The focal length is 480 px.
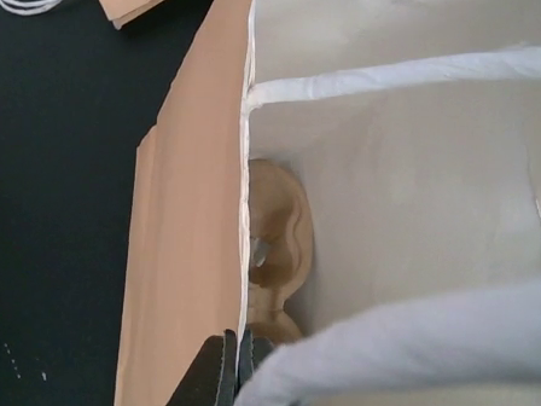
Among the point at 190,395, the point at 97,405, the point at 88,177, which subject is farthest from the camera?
the point at 88,177

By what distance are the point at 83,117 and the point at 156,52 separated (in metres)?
0.089

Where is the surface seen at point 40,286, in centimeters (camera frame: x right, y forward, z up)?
(-18.6, 37.0, -6.8)

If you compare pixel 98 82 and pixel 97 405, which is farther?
pixel 98 82

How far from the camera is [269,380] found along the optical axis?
7.1 cm

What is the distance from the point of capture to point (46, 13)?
0.442m

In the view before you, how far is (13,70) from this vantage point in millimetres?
426

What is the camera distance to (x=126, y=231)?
380 mm

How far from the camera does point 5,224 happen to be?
0.386m

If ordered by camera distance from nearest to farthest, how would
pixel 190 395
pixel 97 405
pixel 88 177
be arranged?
pixel 190 395 → pixel 97 405 → pixel 88 177

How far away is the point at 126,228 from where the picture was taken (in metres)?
0.381

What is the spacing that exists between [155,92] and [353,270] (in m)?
0.240

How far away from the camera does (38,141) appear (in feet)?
1.330

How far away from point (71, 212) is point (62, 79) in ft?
0.425

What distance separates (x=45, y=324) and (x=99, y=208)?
0.332 ft

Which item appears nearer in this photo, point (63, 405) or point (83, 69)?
point (63, 405)

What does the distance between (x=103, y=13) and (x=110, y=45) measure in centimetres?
3.7

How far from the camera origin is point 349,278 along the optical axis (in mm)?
294

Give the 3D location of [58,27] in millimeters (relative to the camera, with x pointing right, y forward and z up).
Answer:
(-204, 437, 169)

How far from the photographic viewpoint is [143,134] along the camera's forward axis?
40.4 centimetres

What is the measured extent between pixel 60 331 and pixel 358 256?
23.7 centimetres

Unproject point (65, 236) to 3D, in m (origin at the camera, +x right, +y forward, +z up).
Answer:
(-0.170, 0.381, -0.028)

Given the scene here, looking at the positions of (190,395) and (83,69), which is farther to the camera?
(83,69)
